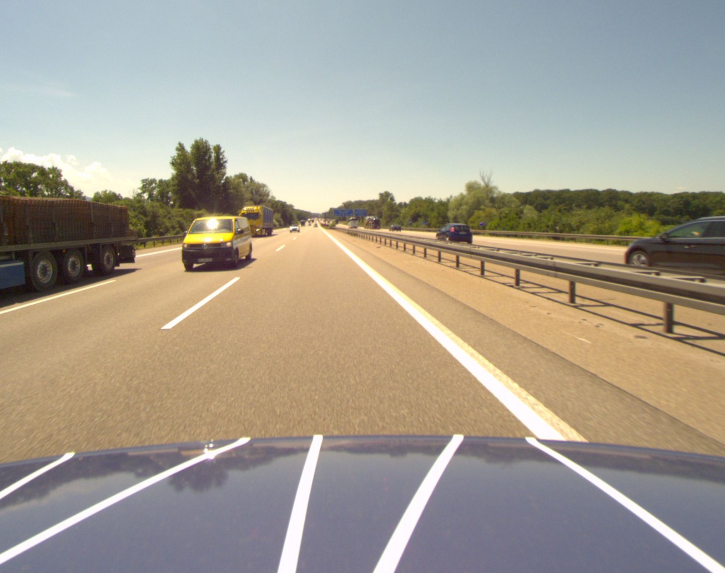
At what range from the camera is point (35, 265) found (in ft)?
31.0

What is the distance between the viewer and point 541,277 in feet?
26.4

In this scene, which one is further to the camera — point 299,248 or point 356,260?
point 299,248

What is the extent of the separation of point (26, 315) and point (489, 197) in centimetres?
7925

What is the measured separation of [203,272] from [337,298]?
7394 millimetres

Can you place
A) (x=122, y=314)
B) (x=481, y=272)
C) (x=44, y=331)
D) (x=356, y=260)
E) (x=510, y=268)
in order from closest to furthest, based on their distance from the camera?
(x=44, y=331) < (x=122, y=314) < (x=510, y=268) < (x=481, y=272) < (x=356, y=260)

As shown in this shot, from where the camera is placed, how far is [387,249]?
2353cm

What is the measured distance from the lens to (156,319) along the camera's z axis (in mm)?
7389

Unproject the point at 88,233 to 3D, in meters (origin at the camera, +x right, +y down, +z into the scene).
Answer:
(-8.53, -1.62, 11.94)

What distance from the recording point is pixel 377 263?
52.3 feet

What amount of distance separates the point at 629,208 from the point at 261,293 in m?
38.8

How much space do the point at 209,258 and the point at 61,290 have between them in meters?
4.44

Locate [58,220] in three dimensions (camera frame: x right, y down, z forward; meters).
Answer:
(-8.37, -1.78, 10.42)

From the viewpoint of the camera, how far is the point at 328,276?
12756 millimetres

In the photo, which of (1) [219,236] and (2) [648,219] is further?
(2) [648,219]

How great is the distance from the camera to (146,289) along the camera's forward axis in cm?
1060

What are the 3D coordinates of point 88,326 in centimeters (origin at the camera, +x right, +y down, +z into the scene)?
(-470, 69, 678)

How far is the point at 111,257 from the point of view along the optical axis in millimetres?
13303

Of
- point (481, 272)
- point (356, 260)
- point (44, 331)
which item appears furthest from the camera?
point (356, 260)

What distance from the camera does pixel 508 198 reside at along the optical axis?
76.4m

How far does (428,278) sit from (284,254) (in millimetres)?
10846

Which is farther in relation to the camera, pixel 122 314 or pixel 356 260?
pixel 356 260

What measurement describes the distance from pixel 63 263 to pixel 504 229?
4933 centimetres
